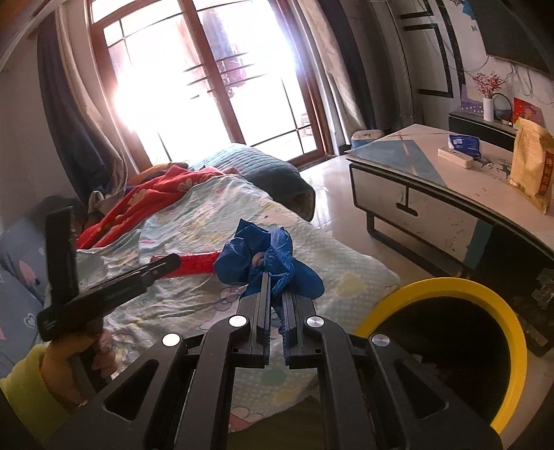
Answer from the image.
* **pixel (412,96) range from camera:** 57 in
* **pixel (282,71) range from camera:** 61 in
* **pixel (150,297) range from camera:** 11 in
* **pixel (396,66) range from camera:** 51 in
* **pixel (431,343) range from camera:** 10 in
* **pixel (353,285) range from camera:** 8 in
